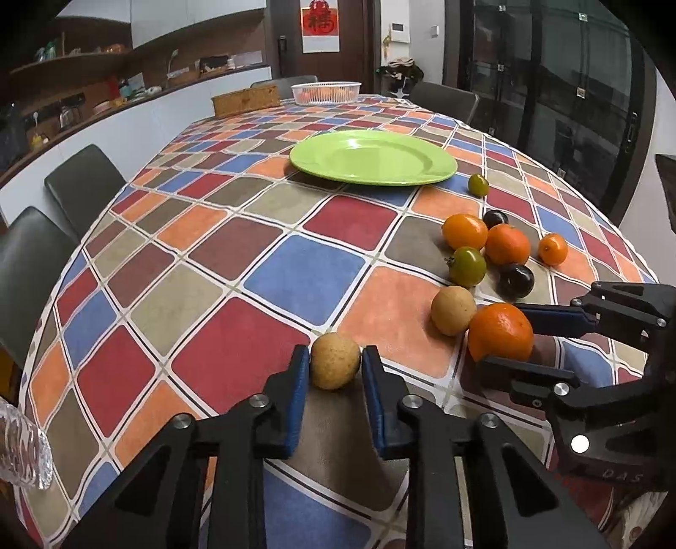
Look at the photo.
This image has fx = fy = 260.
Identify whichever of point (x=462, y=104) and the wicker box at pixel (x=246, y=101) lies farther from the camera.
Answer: wicker box at pixel (x=246, y=101)
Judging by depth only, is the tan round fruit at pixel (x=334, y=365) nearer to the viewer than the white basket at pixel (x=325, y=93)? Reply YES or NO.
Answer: YES.
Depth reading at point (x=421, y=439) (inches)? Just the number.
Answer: 2.4
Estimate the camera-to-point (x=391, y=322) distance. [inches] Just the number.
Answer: 6.0
